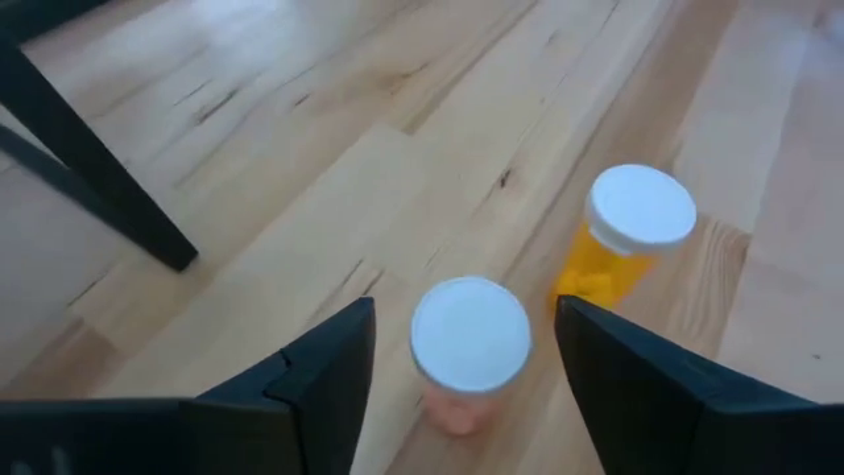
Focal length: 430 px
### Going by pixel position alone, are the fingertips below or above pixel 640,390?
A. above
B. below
A. above

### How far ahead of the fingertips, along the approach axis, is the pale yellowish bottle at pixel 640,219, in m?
0.007 metres

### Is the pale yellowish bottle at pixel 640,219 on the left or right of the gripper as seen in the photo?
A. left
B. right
B. right

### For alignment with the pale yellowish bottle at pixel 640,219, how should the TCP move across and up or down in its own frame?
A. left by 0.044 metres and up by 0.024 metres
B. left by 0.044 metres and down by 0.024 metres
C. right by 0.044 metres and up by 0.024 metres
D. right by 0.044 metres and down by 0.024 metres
C. right by 0.044 metres and up by 0.024 metres

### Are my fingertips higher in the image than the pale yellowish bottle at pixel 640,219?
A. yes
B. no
B. no

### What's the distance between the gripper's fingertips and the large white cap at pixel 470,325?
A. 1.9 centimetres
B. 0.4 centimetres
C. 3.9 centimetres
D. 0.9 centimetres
A. 1.9 centimetres

